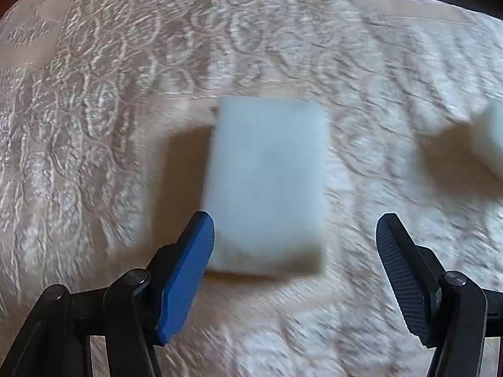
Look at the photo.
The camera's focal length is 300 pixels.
Edge to edge, the large white foam block at (264, 187) spans six centimetres.
Looking at the large white foam block at (264, 187) and the pale embossed cloth at (74, 156), what sits nearer the lens is the large white foam block.
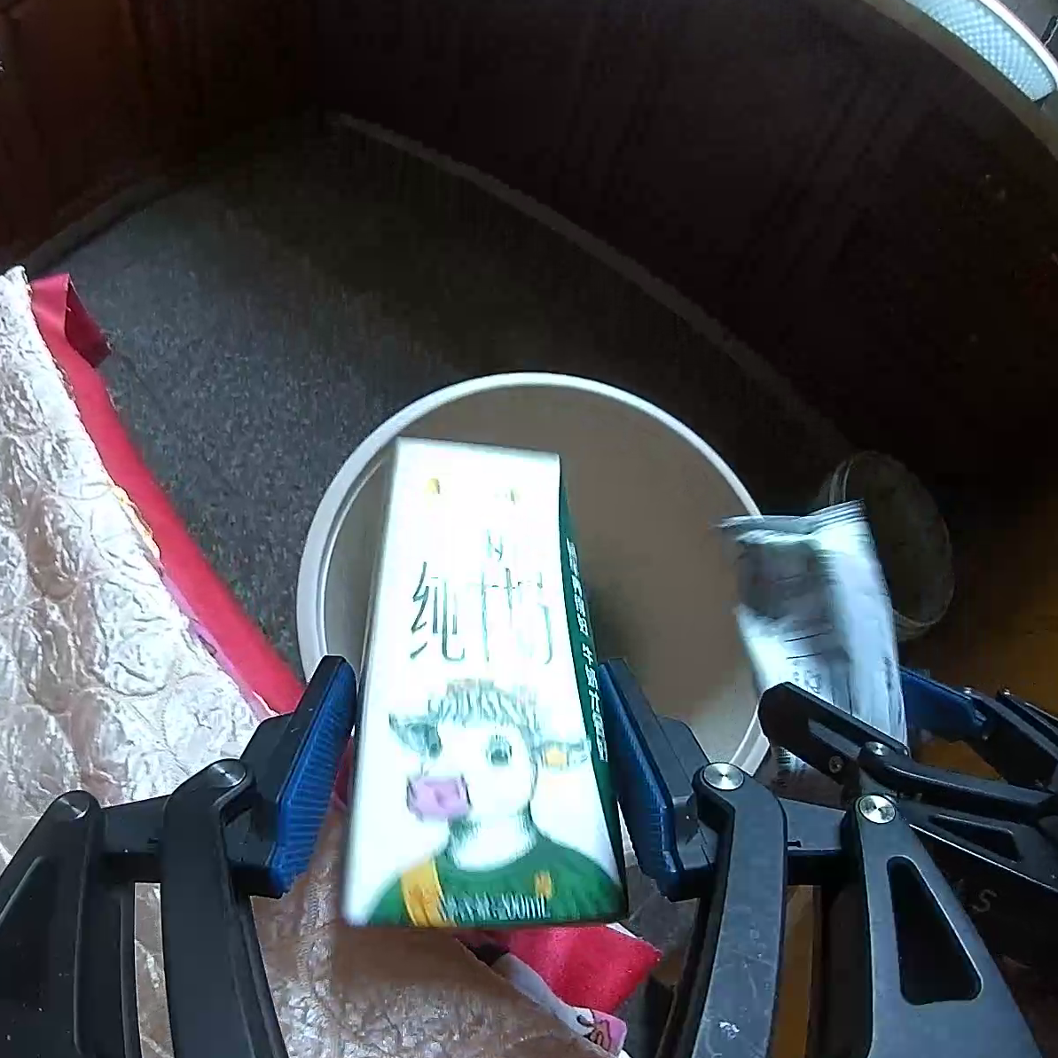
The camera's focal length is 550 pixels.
Edge to edge, the small box at (482, 800) spans five centimetres.
Looking at the small box at (482, 800) and the red cloth at (118, 451), what sits nearer the lens is the small box.
